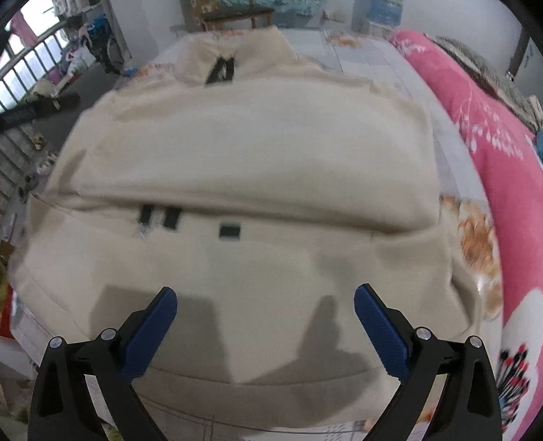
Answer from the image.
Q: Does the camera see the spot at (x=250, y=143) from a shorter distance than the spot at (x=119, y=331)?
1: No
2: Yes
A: 1: No
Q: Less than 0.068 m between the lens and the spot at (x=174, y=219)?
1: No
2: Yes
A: 1: No
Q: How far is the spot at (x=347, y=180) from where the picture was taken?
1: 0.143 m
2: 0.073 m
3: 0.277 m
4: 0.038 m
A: 1: 0.143 m
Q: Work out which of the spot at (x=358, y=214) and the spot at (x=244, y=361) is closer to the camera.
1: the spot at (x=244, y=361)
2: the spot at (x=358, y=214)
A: 1: the spot at (x=244, y=361)
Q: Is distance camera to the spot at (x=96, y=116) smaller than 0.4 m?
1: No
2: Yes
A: 2: Yes
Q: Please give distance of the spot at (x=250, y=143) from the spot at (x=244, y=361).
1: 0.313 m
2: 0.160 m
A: 2: 0.160 m
